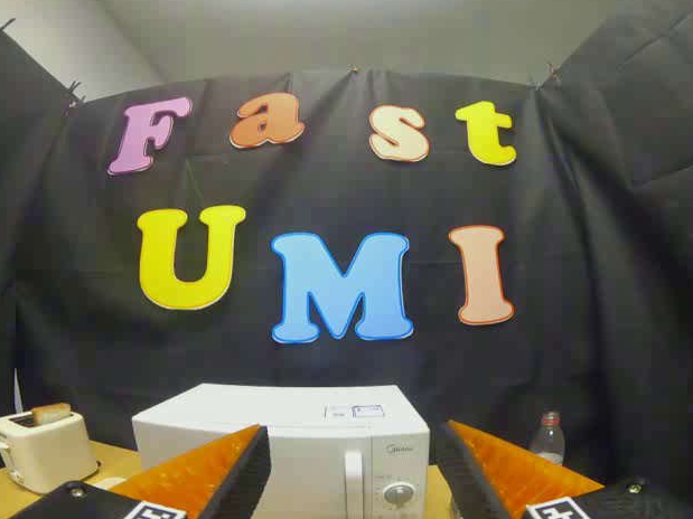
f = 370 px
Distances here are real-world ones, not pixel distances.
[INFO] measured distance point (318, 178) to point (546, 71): 39.1 inches
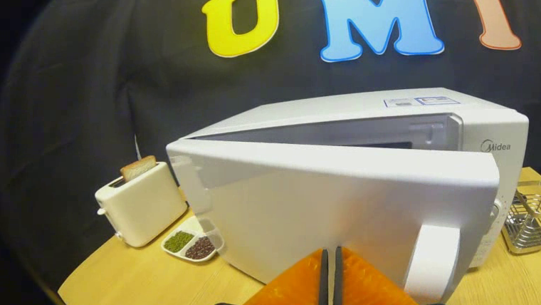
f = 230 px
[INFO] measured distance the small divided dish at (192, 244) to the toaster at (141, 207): 6.2 inches
